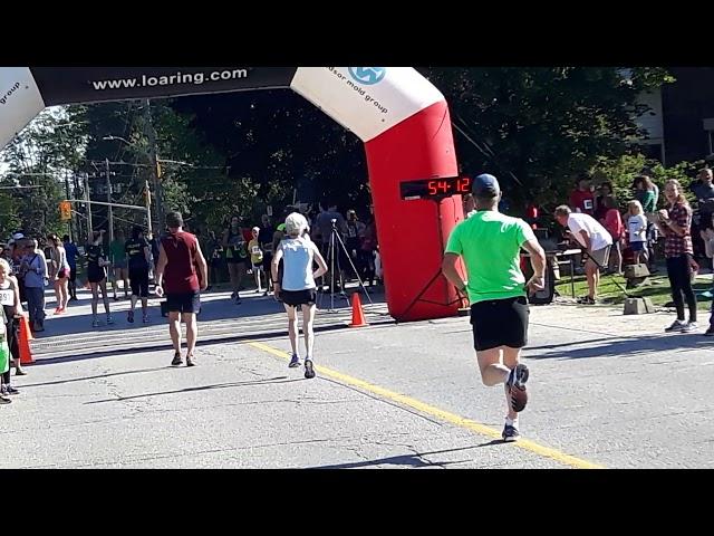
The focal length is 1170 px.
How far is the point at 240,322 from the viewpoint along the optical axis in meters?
21.5

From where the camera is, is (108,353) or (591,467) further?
(108,353)

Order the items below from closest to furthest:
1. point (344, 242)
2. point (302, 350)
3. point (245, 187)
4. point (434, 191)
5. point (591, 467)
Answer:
1. point (591, 467)
2. point (302, 350)
3. point (434, 191)
4. point (344, 242)
5. point (245, 187)

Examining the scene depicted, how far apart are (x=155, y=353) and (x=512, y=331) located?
9.32 m

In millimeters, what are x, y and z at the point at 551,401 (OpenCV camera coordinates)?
(1717, 1176, 10305)

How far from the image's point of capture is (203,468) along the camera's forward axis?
825 cm

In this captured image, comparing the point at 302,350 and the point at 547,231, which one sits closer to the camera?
the point at 302,350

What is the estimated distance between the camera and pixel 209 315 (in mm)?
23781

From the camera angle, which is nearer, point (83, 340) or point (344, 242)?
point (83, 340)

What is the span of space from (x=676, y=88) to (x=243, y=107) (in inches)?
653

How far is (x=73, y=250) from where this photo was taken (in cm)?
3334

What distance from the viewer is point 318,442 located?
9031 millimetres

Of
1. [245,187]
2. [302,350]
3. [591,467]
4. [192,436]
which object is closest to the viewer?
[591,467]

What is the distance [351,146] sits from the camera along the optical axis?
90.3 feet

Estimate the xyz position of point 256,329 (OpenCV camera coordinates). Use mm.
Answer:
(-1687, 1034, 19516)

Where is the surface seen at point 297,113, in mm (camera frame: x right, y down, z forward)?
(-1376, -3561, 26922)

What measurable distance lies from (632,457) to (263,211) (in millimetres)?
40564

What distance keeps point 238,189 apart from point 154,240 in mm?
20535

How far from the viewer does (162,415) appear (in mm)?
10844

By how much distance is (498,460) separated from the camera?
796 centimetres

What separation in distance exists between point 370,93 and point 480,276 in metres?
9.83

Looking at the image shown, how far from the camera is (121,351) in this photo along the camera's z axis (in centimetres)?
1756

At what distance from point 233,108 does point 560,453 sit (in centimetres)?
2042
